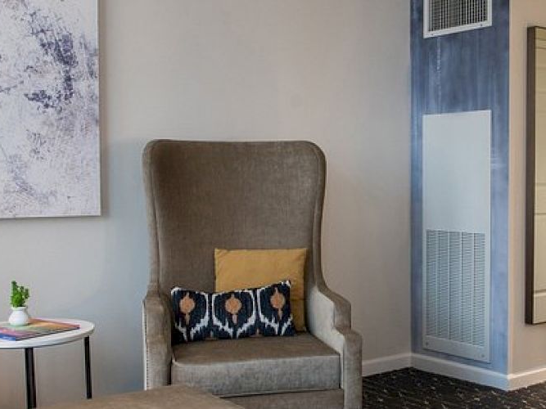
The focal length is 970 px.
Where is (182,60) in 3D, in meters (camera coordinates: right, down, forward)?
(-0.35, -0.57, 3.92)

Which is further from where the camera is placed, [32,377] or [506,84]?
[506,84]

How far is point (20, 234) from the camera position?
3.59m

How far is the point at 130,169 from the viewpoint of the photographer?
382 cm

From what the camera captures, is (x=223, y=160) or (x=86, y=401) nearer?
(x=86, y=401)

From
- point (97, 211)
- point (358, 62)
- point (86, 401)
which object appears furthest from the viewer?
point (358, 62)

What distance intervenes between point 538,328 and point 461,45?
134cm

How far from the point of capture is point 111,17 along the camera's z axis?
12.2ft

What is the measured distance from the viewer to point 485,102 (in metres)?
4.21

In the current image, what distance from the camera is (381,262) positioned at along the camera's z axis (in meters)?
4.57

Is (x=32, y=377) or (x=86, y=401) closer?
(x=86, y=401)

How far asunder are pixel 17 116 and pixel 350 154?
5.09ft

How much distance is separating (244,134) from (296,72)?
387mm

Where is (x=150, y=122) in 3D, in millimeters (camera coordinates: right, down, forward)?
(-470, -320, 3847)

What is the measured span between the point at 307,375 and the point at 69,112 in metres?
1.31

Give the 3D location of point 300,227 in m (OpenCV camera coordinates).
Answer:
(0.11, 0.09, 3.85)

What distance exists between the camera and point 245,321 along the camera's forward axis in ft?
11.4

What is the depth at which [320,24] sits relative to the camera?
4330mm

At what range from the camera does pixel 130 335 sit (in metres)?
3.89

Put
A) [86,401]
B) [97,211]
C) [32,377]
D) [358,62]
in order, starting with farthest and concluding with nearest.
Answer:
[358,62] > [97,211] > [32,377] > [86,401]

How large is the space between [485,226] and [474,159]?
308 millimetres

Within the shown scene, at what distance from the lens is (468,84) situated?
169 inches

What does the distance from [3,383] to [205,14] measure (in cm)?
161
